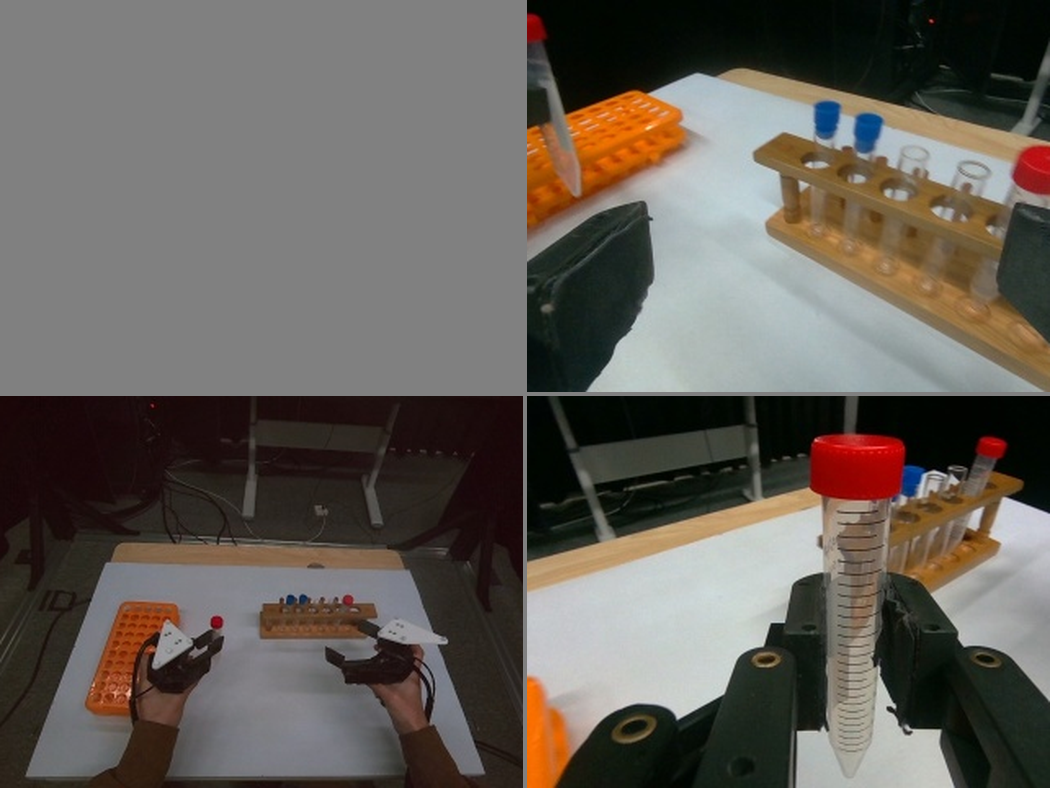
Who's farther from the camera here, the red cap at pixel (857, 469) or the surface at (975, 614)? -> the surface at (975, 614)
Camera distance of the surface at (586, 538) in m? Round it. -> 1.68m
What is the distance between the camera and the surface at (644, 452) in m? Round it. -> 1.59m
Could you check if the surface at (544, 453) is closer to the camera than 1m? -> no
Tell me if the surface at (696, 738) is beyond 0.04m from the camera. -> yes
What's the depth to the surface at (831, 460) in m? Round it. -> 0.06m
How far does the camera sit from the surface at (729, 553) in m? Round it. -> 0.40m
